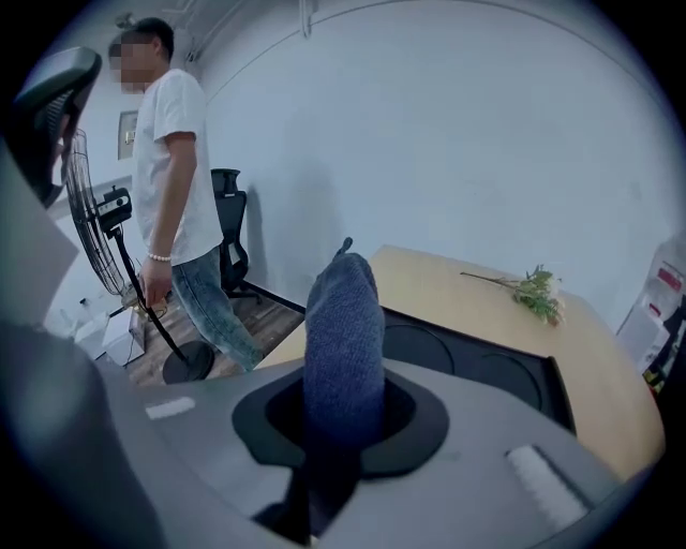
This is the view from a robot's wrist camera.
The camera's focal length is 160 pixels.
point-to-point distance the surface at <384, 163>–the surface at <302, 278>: 34.6 inches
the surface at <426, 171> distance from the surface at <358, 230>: 16.6 inches
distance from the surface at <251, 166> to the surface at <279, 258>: 28.7 inches
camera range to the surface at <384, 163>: 24.9 inches
